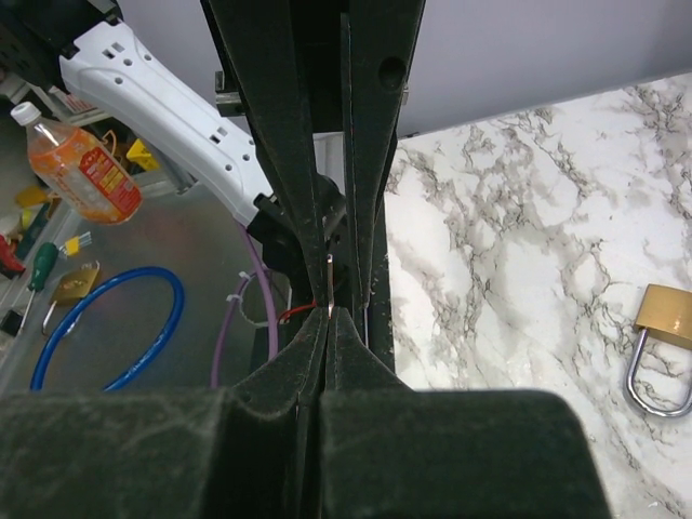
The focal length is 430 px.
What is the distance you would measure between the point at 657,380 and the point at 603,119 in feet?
1.144

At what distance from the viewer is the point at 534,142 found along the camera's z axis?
1.784 ft

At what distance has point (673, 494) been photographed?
0.949 feet

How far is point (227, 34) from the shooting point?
0.109 meters

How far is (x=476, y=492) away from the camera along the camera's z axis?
0.099ft

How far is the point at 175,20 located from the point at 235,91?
1.574 ft

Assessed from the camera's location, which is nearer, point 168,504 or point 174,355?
point 168,504

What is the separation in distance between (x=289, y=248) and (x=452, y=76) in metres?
0.389

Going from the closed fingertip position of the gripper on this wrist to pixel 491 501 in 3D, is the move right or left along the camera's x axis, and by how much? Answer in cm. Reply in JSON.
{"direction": "right", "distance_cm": 1.6}

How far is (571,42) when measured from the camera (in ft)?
1.857

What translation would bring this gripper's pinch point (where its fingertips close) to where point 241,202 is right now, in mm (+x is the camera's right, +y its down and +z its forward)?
(-88, -71, 224)

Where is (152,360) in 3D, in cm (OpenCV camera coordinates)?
(-22.9, 11.6, 49.4)

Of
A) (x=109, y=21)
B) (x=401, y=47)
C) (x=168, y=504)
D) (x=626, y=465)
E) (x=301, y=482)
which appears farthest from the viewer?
(x=109, y=21)

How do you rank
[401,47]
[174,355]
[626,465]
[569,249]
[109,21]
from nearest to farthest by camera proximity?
[401,47] → [626,465] → [109,21] → [569,249] → [174,355]

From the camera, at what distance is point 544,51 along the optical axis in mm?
575

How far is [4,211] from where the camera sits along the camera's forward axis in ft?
7.129

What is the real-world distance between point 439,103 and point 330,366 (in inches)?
24.31

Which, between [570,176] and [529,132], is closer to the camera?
[570,176]

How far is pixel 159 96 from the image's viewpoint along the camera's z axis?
13.84 inches

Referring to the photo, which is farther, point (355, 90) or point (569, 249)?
point (569, 249)

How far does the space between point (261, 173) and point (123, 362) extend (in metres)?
0.307

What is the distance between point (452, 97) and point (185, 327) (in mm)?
492

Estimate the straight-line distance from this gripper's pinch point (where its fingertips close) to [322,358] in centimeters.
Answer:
5.1

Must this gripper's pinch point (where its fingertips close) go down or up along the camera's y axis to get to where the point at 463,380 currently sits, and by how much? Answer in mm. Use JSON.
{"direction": "down", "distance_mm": 86}

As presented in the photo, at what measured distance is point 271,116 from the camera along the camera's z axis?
123 millimetres

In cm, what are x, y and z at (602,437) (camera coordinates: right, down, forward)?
(19.5, 13.5, 32.2)

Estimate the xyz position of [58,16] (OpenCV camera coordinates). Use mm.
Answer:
(-225, -190, 326)
